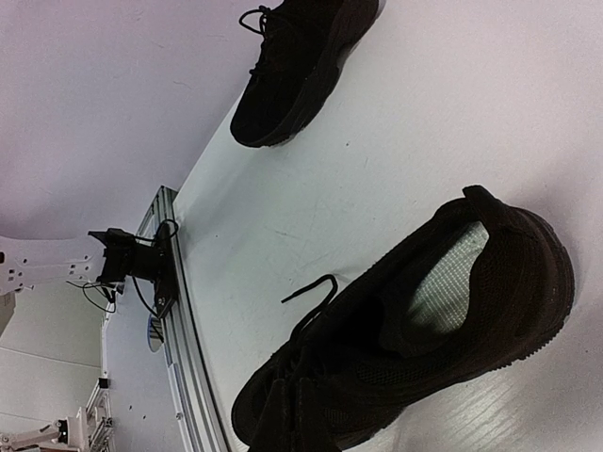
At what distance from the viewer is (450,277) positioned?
0.165 m

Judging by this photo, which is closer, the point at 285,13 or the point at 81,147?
the point at 285,13

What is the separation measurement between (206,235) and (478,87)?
0.429 meters

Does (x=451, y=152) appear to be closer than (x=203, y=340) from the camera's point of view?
Yes

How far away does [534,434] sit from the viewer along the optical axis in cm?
13.0

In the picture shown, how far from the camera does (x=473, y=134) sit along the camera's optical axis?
225 millimetres

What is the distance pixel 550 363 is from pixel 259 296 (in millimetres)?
293

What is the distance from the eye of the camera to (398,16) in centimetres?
32.7

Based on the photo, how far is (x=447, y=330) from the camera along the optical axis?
159 mm

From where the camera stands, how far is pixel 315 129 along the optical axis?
0.377 meters

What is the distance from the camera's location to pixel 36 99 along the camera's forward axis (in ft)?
1.464

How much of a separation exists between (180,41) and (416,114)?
454 mm

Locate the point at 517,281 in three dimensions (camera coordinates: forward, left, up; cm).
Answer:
(10.2, -8.4, -2.1)

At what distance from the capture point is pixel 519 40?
0.204m

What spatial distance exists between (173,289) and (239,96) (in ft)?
1.271

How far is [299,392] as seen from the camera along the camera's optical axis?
0.080 meters

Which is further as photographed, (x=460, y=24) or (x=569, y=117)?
(x=460, y=24)

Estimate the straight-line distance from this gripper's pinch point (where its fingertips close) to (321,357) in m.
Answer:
0.057

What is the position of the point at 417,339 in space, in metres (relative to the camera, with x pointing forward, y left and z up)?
(0.173, -0.072, -0.066)

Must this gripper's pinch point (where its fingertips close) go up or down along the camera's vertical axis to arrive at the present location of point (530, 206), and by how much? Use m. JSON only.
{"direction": "up", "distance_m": 0.065}

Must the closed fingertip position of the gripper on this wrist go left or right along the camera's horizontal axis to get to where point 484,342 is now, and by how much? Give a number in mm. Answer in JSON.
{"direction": "right", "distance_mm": 75}

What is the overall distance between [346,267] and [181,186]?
1.722ft

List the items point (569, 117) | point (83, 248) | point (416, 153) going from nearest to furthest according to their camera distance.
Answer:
1. point (569, 117)
2. point (416, 153)
3. point (83, 248)

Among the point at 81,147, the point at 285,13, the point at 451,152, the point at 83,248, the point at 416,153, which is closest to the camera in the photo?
the point at 451,152

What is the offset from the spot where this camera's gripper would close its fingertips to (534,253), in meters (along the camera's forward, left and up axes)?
(0.014, -0.096, 0.040)

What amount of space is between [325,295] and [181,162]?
1.627 feet

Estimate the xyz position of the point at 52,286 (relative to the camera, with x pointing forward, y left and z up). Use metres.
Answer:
(1.184, 1.108, -0.275)
